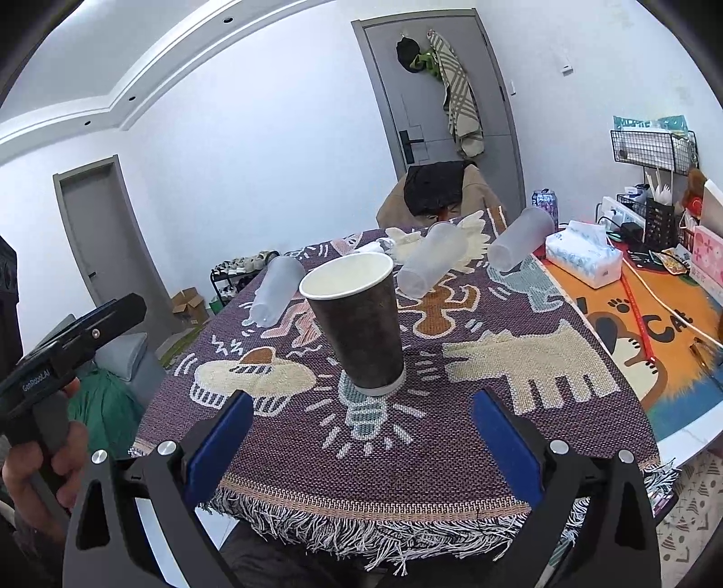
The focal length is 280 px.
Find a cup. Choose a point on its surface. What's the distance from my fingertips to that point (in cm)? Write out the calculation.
Where the fingertips would meet: at (363, 386), depth ≈ 12.9 cm
Cup: at (350, 295), depth ≈ 21.4 cm
Forward = object depth - fingertip depth = 21.4 - 12.9 = 8.5 cm
Right of the fingertips ≈ -0.9 cm
Down from the fingertips ≈ -4.8 cm
Straight-line distance = √(forward² + right² + down²) = √(8.5² + (-0.9)² + (-4.8)²) = 9.8 cm
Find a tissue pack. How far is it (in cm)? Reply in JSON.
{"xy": [581, 249], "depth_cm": 34.6}
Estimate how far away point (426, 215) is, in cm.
113.4
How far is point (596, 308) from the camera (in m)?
0.299
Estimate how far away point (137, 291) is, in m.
2.072
